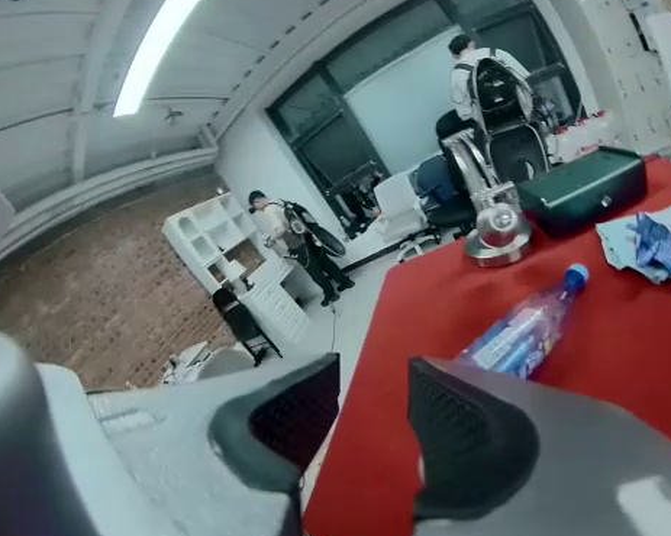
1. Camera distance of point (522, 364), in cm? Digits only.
15.1
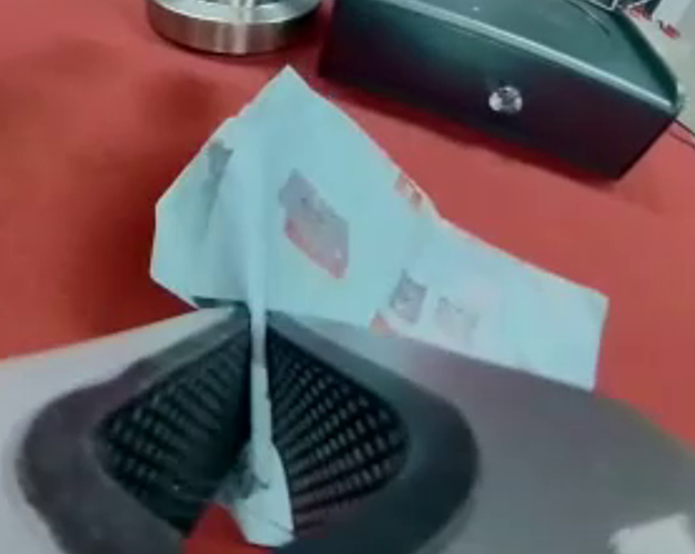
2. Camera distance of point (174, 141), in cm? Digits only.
17.5
